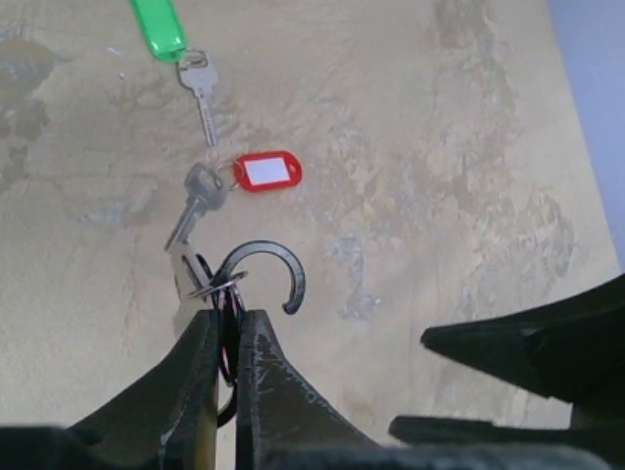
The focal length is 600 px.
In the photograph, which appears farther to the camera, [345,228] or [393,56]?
[393,56]

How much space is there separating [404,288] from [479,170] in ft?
0.435

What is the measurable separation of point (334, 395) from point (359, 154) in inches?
6.06

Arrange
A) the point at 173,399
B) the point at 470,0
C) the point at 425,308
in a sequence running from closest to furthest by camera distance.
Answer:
the point at 173,399 < the point at 425,308 < the point at 470,0

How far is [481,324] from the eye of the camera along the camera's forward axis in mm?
296

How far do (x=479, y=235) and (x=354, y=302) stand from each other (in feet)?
0.481

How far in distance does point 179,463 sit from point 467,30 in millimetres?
493

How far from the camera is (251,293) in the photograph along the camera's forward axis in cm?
33.3

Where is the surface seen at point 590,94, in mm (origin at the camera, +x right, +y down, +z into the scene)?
(275, -140, 612)

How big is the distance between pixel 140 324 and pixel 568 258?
423mm

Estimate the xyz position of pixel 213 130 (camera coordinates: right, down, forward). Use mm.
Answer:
(-54, -57, 322)

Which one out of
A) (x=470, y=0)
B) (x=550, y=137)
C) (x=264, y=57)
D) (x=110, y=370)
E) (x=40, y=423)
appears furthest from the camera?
(x=550, y=137)

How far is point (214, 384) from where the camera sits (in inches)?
3.91

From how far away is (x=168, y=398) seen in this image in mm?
86

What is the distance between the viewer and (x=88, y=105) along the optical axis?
0.918ft

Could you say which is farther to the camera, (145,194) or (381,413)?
(381,413)

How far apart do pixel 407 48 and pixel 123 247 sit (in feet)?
0.865

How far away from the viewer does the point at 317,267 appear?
0.367 m

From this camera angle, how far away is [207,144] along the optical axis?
32.2 cm

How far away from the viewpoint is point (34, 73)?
264mm

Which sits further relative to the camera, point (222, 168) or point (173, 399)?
point (222, 168)

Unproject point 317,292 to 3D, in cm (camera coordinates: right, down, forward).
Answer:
(0.3, 3.4, 36.5)

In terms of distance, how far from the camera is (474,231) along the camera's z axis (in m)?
0.474
